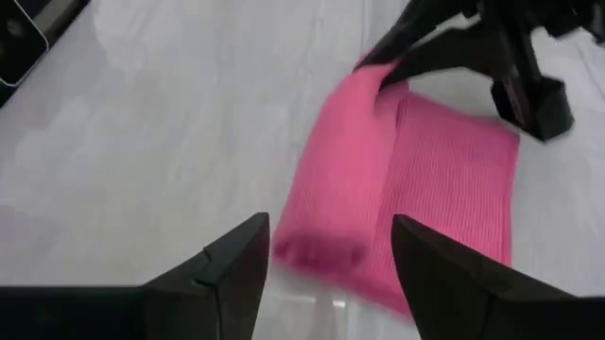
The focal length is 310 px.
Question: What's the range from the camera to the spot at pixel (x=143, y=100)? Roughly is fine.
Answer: 193 millimeters

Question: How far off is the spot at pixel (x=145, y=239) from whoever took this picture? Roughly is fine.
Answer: 154 millimeters

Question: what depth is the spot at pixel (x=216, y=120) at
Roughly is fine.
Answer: 194 millimeters

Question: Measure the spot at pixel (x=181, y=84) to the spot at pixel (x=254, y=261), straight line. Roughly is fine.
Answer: 161 millimeters

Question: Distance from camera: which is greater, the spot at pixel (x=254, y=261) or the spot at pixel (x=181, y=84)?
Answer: the spot at pixel (x=181, y=84)

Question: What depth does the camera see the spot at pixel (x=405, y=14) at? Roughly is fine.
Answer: 181 millimeters

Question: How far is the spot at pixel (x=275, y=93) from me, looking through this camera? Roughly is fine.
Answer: 211 millimeters

